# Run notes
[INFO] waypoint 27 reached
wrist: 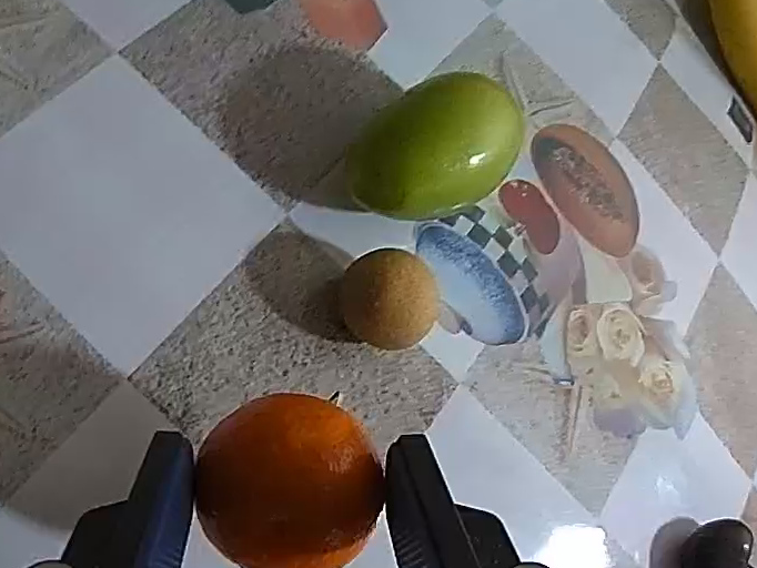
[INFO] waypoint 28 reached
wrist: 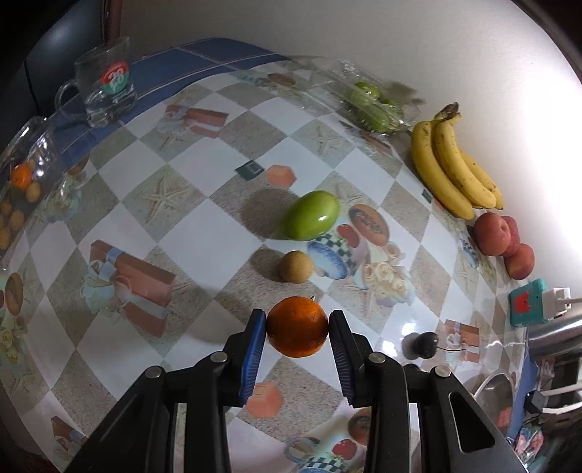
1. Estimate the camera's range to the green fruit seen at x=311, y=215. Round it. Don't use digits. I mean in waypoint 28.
seventeen centimetres
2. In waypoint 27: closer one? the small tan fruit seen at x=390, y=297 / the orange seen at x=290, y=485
the orange
